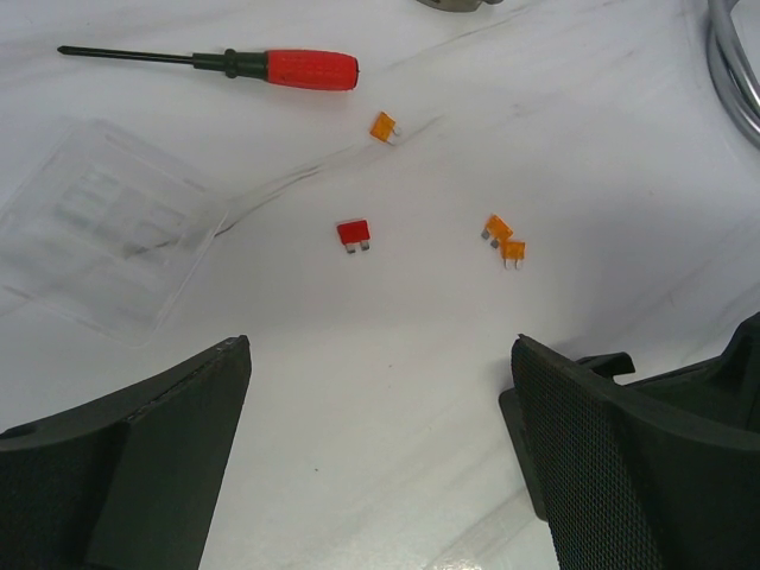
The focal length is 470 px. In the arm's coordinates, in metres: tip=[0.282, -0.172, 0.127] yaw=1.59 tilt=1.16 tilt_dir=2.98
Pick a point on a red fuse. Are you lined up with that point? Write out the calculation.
Red fuse: pixel (354, 232)
Spot straight below the gripper: (289, 368)
Offset right in the picture ≈ 0.036 m
Offset up in the picture ≈ 0.083 m
Picture right, in the arm's axes = (cos(yaw), sin(yaw)) = (cos(1.59), sin(1.59)) = (-0.019, 1.000)
Picture up, in the arm's axes = (-sin(yaw), cos(yaw)) = (-1.000, -0.019)
Move = offset right * picture right + offset up * picture up = 0.036 * (-0.019, 1.000) + 0.083 * (-1.000, -0.019) = (-0.084, 0.034) m
New position = tip + move = (0.282, -0.172) + (-0.084, 0.034) = (0.198, -0.138) m
Length of the move = sqrt((-0.084)^2 + 0.034^2) = 0.091 m
Lined up (within 0.02 m)? 0.091 >= 0.02, so no
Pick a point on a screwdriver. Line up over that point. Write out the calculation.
Screwdriver: pixel (291, 68)
Spot straight below the gripper: (289, 368)
Offset right in the picture ≈ -0.010 m
Offset up in the picture ≈ 0.177 m
Picture right, in the arm's axes = (cos(yaw), sin(yaw)) = (cos(1.59), sin(1.59)) = (-0.019, 1.000)
Picture up, in the arm's axes = (-sin(yaw), cos(yaw)) = (-1.000, -0.019)
Move = offset right * picture right + offset up * picture up = -0.010 * (-0.019, 1.000) + 0.177 * (-1.000, -0.019) = (-0.177, -0.013) m
New position = tip + move = (0.282, -0.172) + (-0.177, -0.013) = (0.105, -0.185) m
Length of the move = sqrt((-0.177)^2 + (-0.013)^2) = 0.177 m
Lined up already (within 0.02 m)? 0.177 >= 0.02, so no
